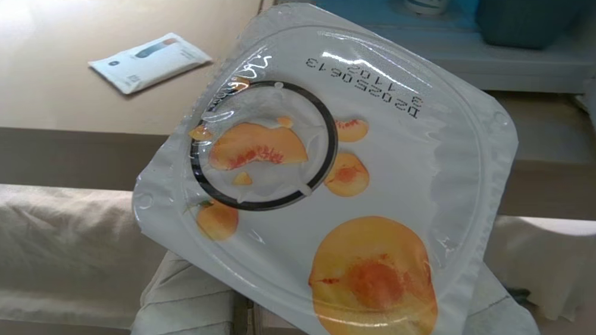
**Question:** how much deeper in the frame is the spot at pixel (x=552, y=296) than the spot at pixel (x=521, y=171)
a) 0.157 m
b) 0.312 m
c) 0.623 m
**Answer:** b)

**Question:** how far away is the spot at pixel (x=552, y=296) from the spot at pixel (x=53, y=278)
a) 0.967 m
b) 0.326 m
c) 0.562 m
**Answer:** a)

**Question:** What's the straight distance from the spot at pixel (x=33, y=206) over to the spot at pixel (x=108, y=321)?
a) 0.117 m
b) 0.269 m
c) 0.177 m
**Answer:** b)

